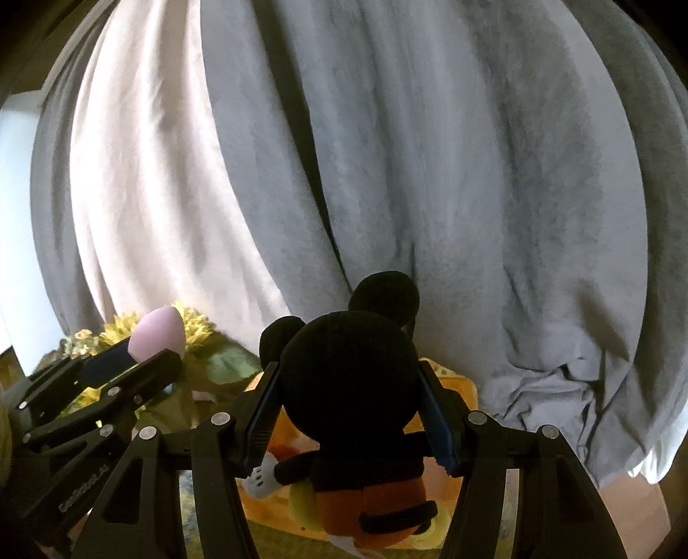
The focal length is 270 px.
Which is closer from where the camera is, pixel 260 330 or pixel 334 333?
pixel 334 333

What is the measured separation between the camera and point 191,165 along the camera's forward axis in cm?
31.9

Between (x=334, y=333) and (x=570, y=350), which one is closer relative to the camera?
(x=334, y=333)

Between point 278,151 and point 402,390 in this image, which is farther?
point 278,151

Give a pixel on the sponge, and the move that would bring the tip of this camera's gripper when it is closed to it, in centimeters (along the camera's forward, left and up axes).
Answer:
(159, 336), offset (0.1, 11.5, 1.2)

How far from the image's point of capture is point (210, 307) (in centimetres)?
37.2

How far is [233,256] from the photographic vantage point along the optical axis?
0.389m

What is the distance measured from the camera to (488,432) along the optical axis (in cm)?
6.3

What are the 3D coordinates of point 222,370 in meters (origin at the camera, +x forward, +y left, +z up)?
(0.354, 0.187, -0.110)

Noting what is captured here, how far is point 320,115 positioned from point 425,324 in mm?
268

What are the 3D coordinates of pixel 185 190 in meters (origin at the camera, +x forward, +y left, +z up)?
(0.318, 0.243, 0.158)

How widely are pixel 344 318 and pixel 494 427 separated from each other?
0.231ft

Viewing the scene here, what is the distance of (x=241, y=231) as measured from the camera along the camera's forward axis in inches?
15.44

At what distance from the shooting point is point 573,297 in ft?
0.741

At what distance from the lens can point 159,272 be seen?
374mm

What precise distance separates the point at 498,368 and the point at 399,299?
338mm

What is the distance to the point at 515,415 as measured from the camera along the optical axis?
340mm

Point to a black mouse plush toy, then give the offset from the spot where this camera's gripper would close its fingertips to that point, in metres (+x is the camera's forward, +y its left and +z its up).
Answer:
(348, 379), offset (-0.033, 0.001, 0.006)

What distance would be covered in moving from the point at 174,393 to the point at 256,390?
0.315m
